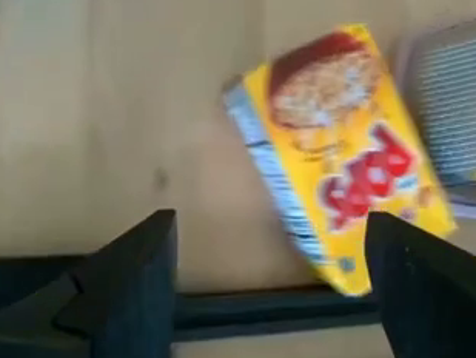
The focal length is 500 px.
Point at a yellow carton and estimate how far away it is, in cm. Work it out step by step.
Pixel: (347, 167)
Edges: (273, 199), (413, 128)
Apparent size = √((413 - 273)² + (199 - 128)²) = 157 px
True size ≈ 8.2 cm
Depth = focal length × true size / apparent size = 500 × 8.2 / 157 = 26.1 cm
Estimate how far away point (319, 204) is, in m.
0.244
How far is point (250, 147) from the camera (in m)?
0.269
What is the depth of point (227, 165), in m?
0.275
